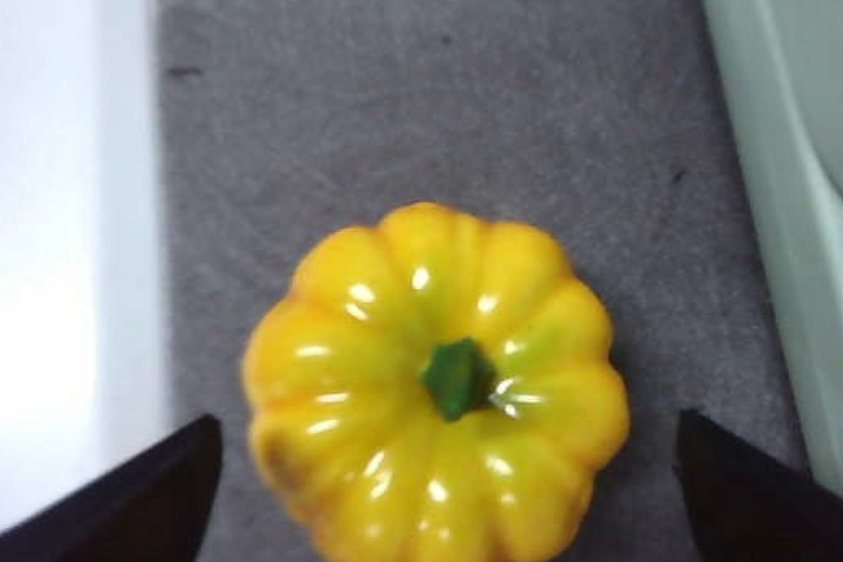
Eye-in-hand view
**Question:** Measured only along the gripper's pointing direction, how far away from the fingertips is the pumpkin?
**Answer:** The pumpkin is 1.6 centimeters ahead.

**Question:** Where does the pumpkin sit laterally compared with the fingertips?
**Answer:** Looks like 0.3 centimeters to the left.

